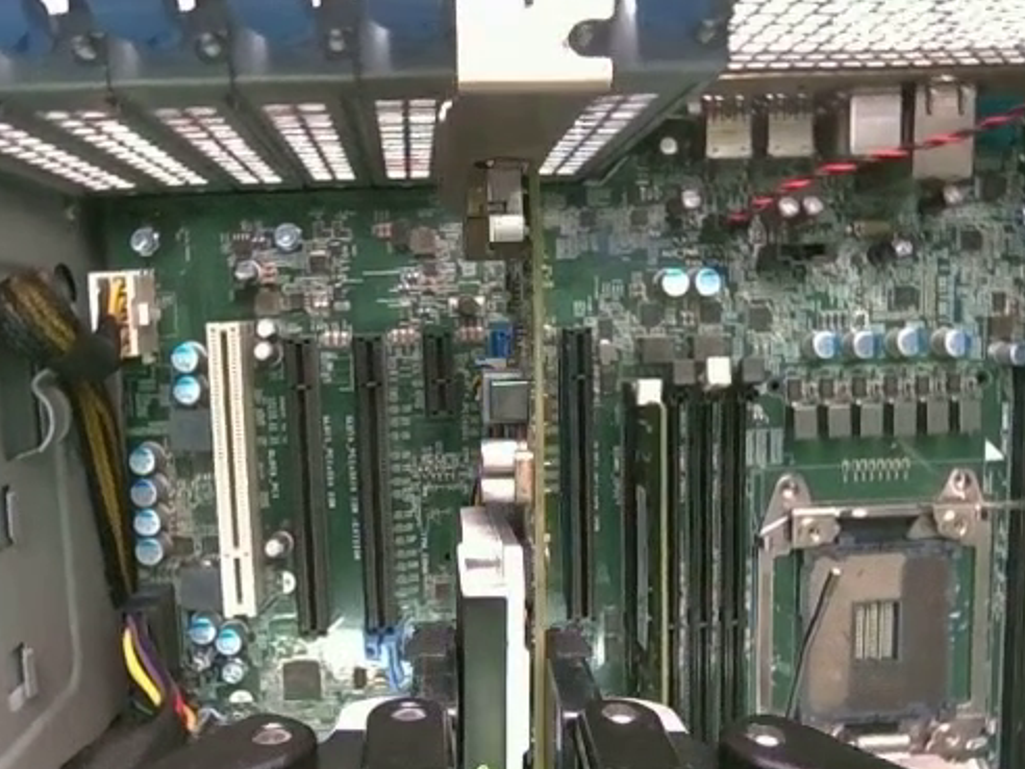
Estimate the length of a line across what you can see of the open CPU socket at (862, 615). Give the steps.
Real size ≈ 7.3 cm
Opposite edges: (767, 616), (988, 614)
Apparent size = √((988 - 767)² + (616 - 614)²) = 221 px
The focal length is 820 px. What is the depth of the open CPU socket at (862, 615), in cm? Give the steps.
Distance from the camera = focal length × real size / apparent size = 820 × 7.3 / 221 = 27.1 cm
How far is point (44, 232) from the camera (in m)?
0.22
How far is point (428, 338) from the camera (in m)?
0.24
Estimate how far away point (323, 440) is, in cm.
25.2
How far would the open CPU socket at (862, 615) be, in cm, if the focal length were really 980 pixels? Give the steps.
Distance from the camera = focal length × real size / apparent size = 980 × 7.3 / 221 = 32.4 cm
